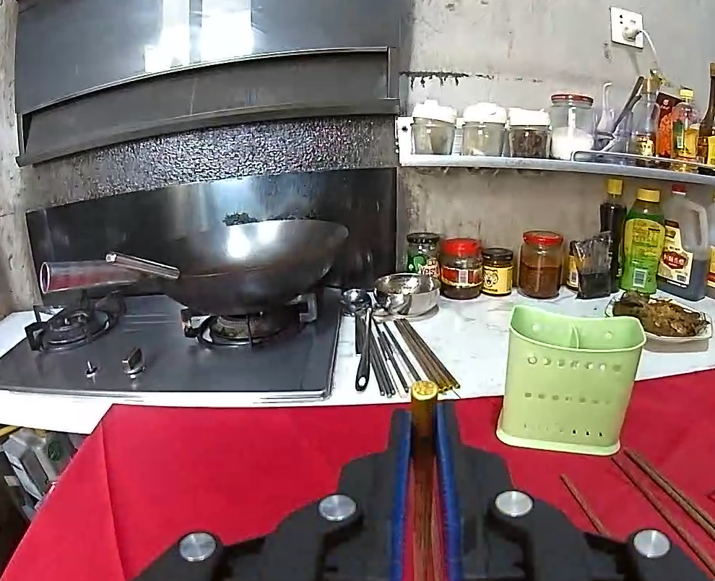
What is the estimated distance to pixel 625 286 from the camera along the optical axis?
88.5cm

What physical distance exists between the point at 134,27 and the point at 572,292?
3.621 ft

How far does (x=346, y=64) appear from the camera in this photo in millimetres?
781

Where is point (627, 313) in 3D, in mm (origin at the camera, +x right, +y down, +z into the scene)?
(483, 37, 694)

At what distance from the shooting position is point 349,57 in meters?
0.78

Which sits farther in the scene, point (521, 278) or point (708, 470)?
point (521, 278)

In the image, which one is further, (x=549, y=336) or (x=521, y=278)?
(x=521, y=278)

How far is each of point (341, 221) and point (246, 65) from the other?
380 mm

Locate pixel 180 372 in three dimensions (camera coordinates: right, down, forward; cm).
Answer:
(-26.9, 11.9, 62.6)

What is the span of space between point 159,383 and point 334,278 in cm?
45.7

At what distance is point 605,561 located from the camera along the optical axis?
0.194ft

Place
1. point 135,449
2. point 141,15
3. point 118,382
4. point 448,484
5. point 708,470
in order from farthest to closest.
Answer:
point 141,15 → point 118,382 → point 135,449 → point 708,470 → point 448,484

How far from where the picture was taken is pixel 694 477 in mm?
336

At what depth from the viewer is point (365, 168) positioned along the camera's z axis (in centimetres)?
87.5

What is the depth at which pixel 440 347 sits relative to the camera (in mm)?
685

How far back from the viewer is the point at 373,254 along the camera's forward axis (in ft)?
3.05

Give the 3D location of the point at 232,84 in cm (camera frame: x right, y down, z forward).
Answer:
(-25.8, -40.4, 79.4)

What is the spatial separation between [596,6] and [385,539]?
107.1 cm

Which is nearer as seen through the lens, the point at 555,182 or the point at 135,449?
the point at 135,449

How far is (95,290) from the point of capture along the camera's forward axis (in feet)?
2.88

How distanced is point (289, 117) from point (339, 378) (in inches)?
19.62

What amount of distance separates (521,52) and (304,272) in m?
0.63

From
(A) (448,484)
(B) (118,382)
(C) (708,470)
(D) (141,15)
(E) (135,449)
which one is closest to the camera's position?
(A) (448,484)
